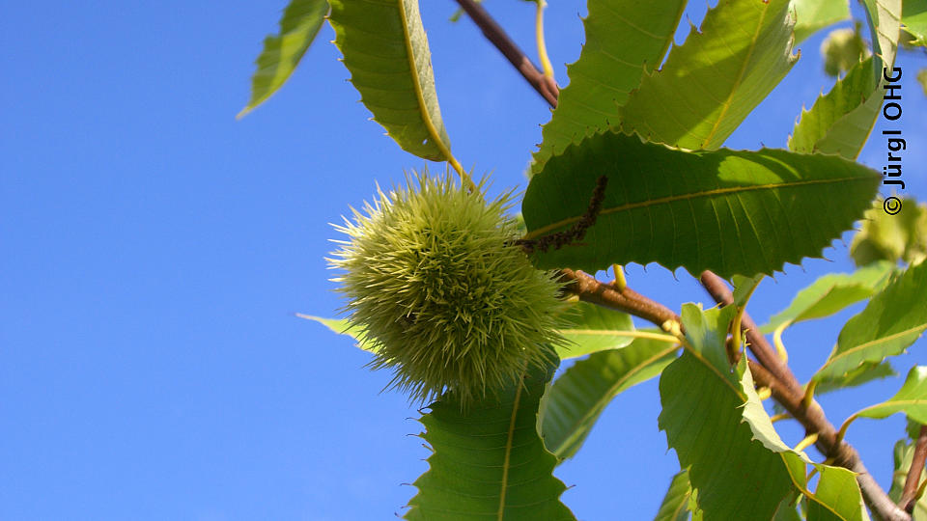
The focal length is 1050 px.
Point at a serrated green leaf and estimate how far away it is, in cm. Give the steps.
Pixel: (693, 205)
Endpoints: (522, 205), (867, 205)
Apparent span = 867 − 522 = 345 px
Real span ≈ 9.5 cm
Distance = focal length × real span / apparent span = 1050 × 9.5 / 345 = 28.9 cm
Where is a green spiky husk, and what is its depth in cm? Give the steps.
Pixel: (446, 289)
Endpoints: (369, 205), (519, 376)
Apparent span = √((519 − 369)² + (376 − 205)²) = 227 px
Real span ≈ 6.8 cm
Distance = focal length × real span / apparent span = 1050 × 6.8 / 227 = 31.5 cm
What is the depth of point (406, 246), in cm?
31.2
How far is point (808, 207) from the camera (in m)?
0.28
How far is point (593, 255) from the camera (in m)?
0.30
